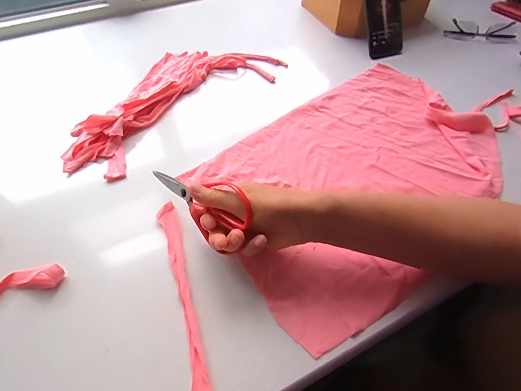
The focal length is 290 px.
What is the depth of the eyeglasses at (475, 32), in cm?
64.5
